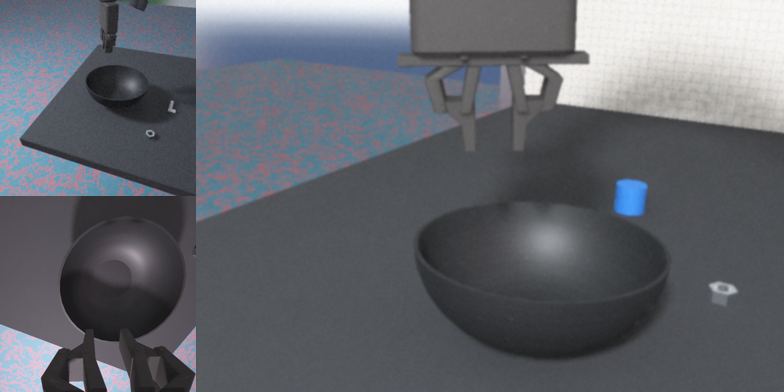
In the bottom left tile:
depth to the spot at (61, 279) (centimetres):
17.2
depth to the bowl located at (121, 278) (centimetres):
23.6
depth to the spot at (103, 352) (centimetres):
28.7
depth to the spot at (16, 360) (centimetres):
101.7
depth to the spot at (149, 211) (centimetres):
21.2
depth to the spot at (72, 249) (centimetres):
15.6
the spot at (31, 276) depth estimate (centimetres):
21.8
